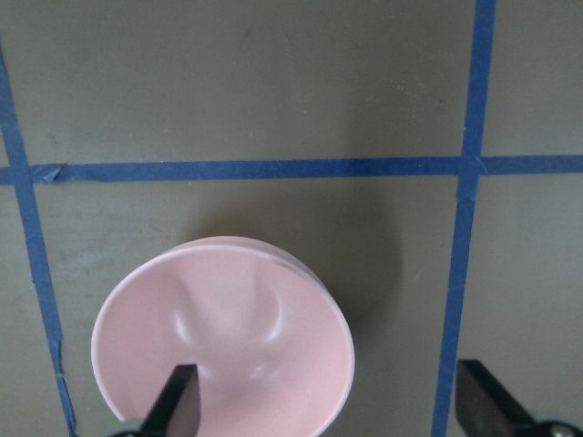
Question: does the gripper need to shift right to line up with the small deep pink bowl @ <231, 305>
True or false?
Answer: False.

